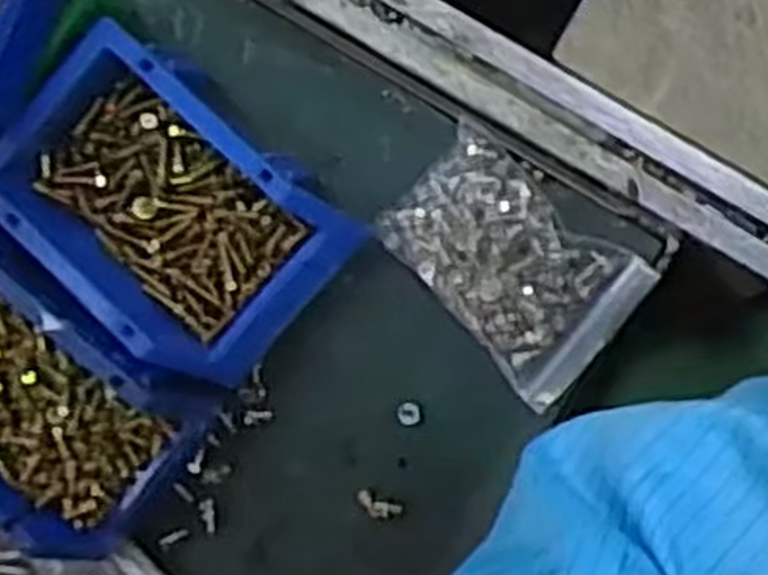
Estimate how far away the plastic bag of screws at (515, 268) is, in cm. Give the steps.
Edges: (414, 182), (602, 349)
True size ≈ 12.5 cm
Size in pixels = sqrt((602 - 414)^2 + (349 - 182)^2) = 251 px
Focal length ≈ 1150 px
Depth = focal length * true size / size in pixels = 1150 * 12.5 / 251 = 57.3 cm
